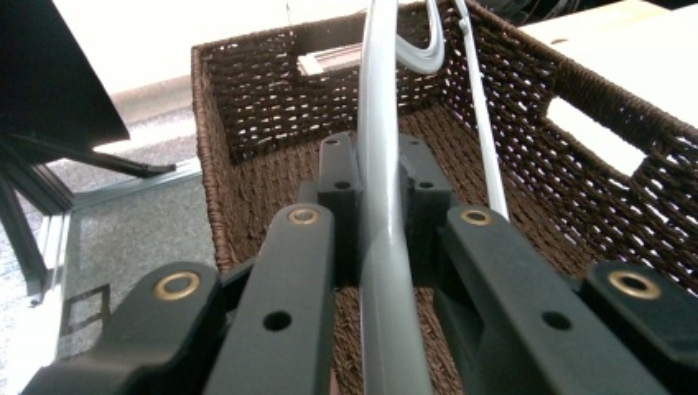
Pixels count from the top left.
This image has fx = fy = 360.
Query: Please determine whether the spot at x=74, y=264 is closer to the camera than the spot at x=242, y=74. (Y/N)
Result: N.
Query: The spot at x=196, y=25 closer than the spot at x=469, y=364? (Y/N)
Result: N.
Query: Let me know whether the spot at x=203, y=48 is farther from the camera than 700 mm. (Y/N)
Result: N.
